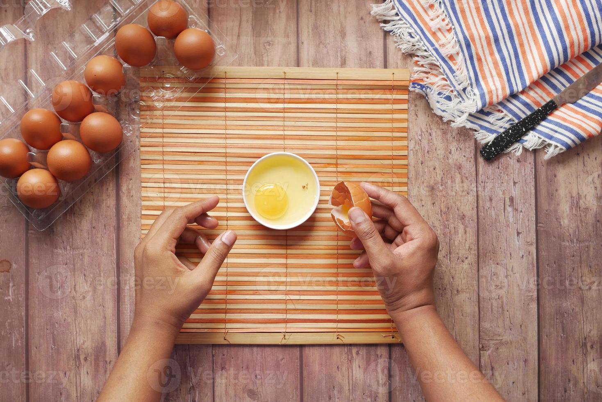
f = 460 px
Along the camera's viewing axis, the cracked eggshell is nineteen inches out.
The distance from the cracked eggshell at x=346, y=202 to the bamboo placemat at x=260, y=255 is four inches.
The white ceramic bowl is at a depth of twenty inches.
